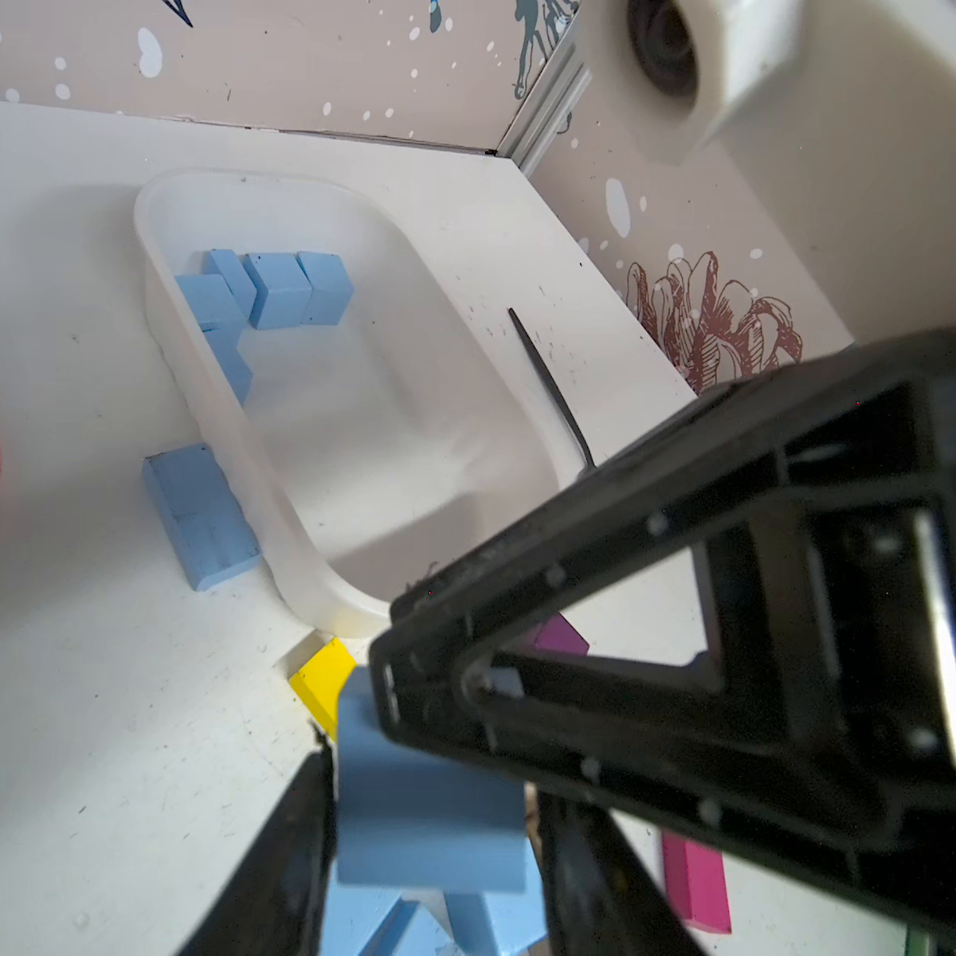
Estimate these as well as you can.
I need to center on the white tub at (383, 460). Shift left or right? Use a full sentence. Compared with the jaws, the white tub at (383, 460) is off to the left.
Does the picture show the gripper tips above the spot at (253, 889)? Yes.
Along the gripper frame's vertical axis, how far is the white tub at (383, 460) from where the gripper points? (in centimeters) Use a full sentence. The TCP, moving up or down in the gripper's own frame to center on the white tub at (383, 460), needs to go 5.5 centimetres down.
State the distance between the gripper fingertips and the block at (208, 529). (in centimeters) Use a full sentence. Measured at the fingertips, my distance to the block at (208, 529) is 17.8 centimetres.
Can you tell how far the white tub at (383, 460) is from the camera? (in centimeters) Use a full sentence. In camera coordinates, the white tub at (383, 460) has a depth of 32.5 centimetres.
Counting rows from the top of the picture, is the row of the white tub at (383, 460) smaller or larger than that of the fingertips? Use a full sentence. The row number is smaller for the white tub at (383, 460).
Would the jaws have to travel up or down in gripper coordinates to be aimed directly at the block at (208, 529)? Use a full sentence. In the end effector's frame, pointing straight at the block at (208, 529) requires the gripper to move down.
